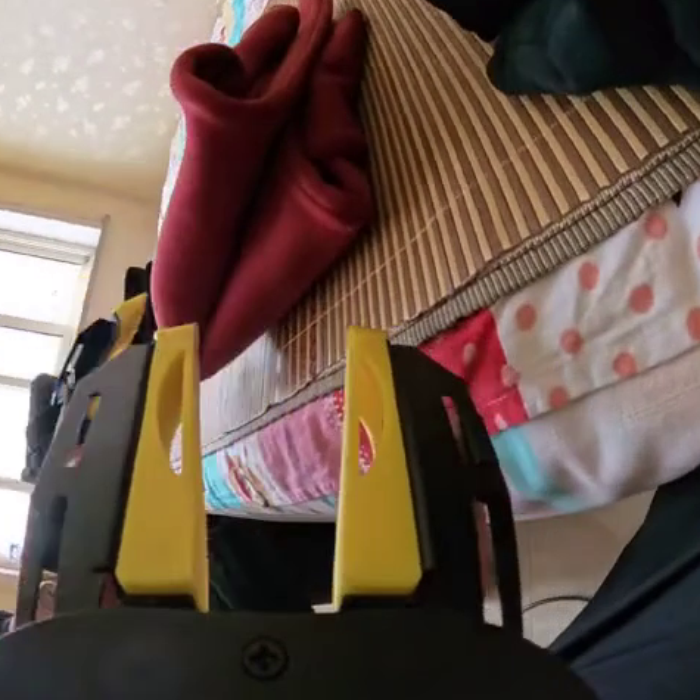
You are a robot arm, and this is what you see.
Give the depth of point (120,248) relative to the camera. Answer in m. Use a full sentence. The range from the camera to point (120,248) is 2.02m.
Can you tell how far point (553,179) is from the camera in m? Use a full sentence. From where the picture was taken, point (553,179) is about 0.17m away.
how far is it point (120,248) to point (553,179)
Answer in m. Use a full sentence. Between point (120,248) and point (553,179), the distance is 2.36m.
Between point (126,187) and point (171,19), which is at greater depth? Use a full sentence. In this photo, of point (126,187) and point (171,19), the more distant one is point (126,187).
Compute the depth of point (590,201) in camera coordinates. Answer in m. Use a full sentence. The camera's distance to point (590,201) comes out to 0.15m.
